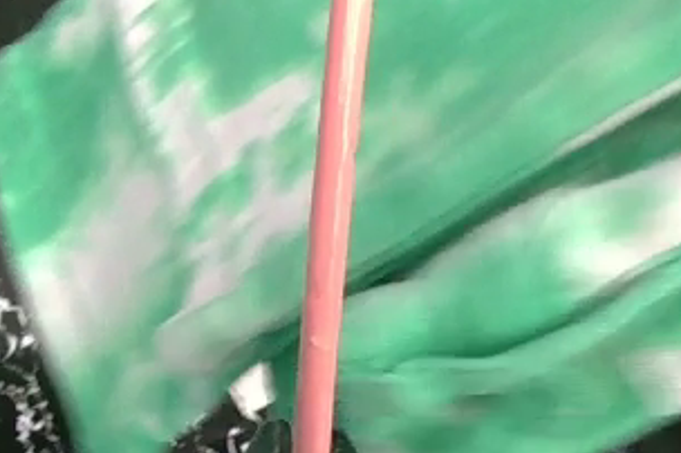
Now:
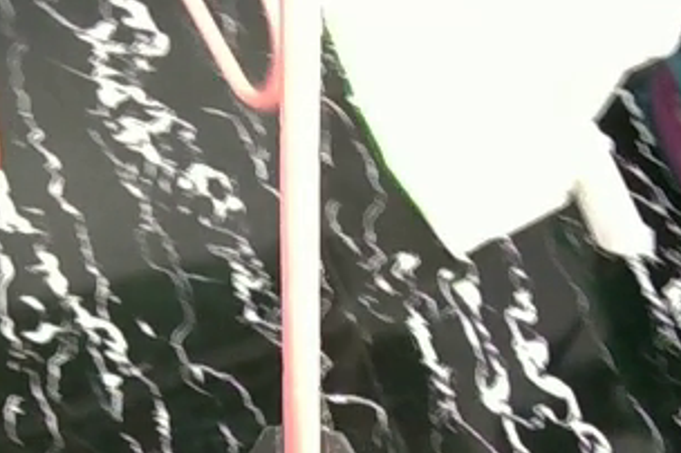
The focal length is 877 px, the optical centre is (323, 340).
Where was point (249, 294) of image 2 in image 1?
[30, 437]
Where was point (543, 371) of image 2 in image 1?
out of view
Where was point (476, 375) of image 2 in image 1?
out of view
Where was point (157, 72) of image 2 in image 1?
out of view
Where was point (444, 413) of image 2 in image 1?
out of view
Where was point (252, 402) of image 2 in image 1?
out of view
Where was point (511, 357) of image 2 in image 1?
out of view
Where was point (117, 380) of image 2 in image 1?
out of view
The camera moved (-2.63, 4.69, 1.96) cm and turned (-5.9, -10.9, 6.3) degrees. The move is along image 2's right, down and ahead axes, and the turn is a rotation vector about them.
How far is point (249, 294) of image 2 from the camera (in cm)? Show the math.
Match in image 1: (30, 437)
Lens distortion: small
With the camera's turn undone = (30, 437) rotated by (5.9, 10.9, -6.3) degrees = (214, 365)
Parallax in y = 365 - 294 = 71 px
Pixels from centre = 365 - 340 = 25 px
Depth = (focal length * move down - pixels from centre * move ahead) / parallax = (877 * 4.69 - 25 * 1.96) / 71 = (4113.13 - 49) / 71 = 4064.13 / 71 = 57.2 cm
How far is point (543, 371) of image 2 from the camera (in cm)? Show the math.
Match in image 1: out of view, so can't triangulate
Estimated depth: about 60.3 cm
